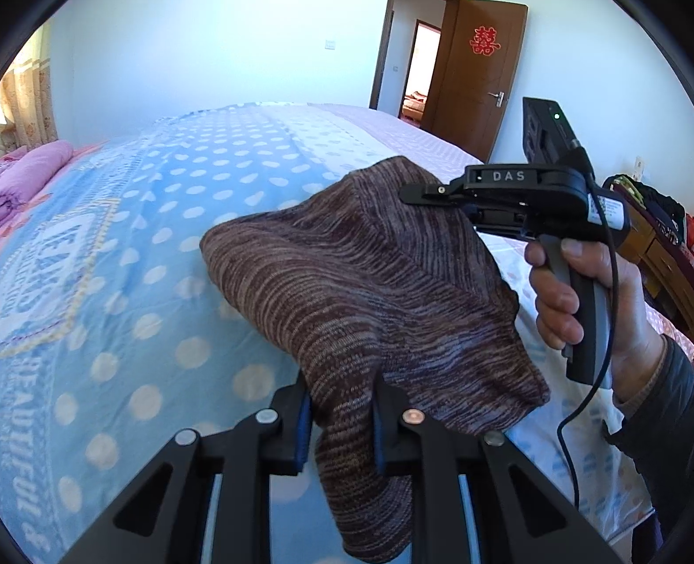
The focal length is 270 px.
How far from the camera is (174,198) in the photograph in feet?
1.118

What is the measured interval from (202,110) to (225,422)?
1322 mm

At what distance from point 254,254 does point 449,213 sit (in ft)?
0.505

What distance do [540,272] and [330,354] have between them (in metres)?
0.161

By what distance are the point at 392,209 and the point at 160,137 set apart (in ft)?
2.708

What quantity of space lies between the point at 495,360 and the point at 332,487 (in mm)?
145

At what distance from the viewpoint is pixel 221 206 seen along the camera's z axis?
0.333 m

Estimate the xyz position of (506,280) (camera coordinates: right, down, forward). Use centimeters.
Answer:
(20.4, -0.4, 30.0)

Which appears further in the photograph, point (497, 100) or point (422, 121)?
point (422, 121)

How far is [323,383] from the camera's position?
0.319ft

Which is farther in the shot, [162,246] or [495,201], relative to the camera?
[162,246]

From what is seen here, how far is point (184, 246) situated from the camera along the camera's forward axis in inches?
10.65

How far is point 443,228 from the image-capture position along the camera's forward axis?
20.8cm

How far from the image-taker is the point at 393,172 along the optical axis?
22.3 cm

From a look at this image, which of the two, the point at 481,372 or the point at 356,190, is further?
the point at 356,190

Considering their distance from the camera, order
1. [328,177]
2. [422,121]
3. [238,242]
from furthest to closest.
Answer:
[422,121] → [328,177] → [238,242]

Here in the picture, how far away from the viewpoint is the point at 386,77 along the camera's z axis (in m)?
3.193

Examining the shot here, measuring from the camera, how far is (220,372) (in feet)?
0.569

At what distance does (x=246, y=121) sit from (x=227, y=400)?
2.805 ft

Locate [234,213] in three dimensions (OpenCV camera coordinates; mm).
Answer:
(-147, -92, 324)

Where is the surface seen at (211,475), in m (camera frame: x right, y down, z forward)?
(-0.041, 0.059, 0.059)

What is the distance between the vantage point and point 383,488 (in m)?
0.086

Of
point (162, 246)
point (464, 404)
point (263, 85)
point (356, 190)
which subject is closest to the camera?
point (464, 404)
